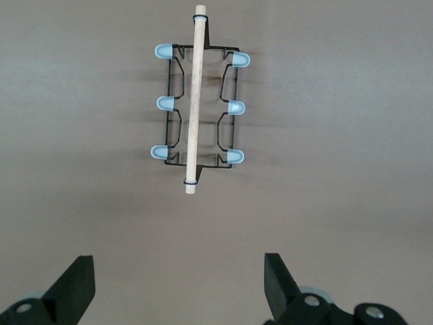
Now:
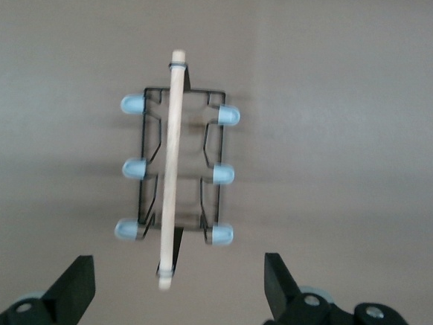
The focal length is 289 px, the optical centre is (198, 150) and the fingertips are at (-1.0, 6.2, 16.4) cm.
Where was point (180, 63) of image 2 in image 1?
[202, 15]
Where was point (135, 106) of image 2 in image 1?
[165, 52]
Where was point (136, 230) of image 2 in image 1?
[167, 152]
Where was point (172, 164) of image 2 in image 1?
[196, 96]
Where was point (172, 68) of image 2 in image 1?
[195, 19]
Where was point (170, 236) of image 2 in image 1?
[194, 153]
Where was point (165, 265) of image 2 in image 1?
[190, 175]
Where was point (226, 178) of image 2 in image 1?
[239, 109]
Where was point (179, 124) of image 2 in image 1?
[201, 63]
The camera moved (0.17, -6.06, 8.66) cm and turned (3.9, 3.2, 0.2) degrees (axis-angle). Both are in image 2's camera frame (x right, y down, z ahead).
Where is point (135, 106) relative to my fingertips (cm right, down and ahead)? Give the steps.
In image 1: (165, 52)
Lens distortion: small
Without the rotation = (165, 52) rotated by (-3.9, -3.2, -0.2) degrees = (149, 73)
Parallax in y = 73 - 106 = -33 px
Pixels from centre = 73 - 150 = -77 px
Depth = (focal length · move down - pixels from centre · move ahead) / parallax = (289 · (-6.06) - (-77) · 8.66) / (-33) = (-1751.34 - (-666.82)) / (-33) = -1084.52 / (-33) = 32.9 cm
Right of the camera = (x - centre x) · depth / focal length = (135 - 198) · 32.9 / 289 = -7.2 cm
Down from the camera = (y - centre y) · depth / focal length = (106 - 150) · 32.9 / 289 = -5.0 cm
From the fingertips = (right, down, depth) - fingertips = (-7.2, -5.0, 32.9) - (-1.0, 6.2, 16.4) = (-6.2, -11.2, 16.5) cm
Between the fingers? no
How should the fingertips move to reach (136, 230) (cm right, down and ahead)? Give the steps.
In image 1: (167, 152)
Lens distortion: small
Without the rotation = (167, 152) rotated by (-3.9, -3.2, -0.2) degrees = (150, 172)
Parallax in y = 172 - 230 = -58 px
Pixels from centre = 172 - 150 = 22 px
Depth = (focal length · move down - pixels from centre · move ahead) / parallax = (289 · (-6.06) - 22 · 8.66) / (-58) = (-1751.34 - 190.52) / (-58) = -1941.86 / (-58) = 33.5 cm
Right of the camera = (x - centre x) · depth / focal length = (136 - 198) · 33.5 / 289 = -7.2 cm
Down from the camera = (y - centre y) · depth / focal length = (230 - 150) · 33.5 / 289 = 9.3 cm
From the fingertips = (right, down, depth) - fingertips = (-7.2, 9.3, 33.5) - (-1.0, 6.2, 16.4) = (-6.2, 3.1, 17.1) cm
Between the fingers? no
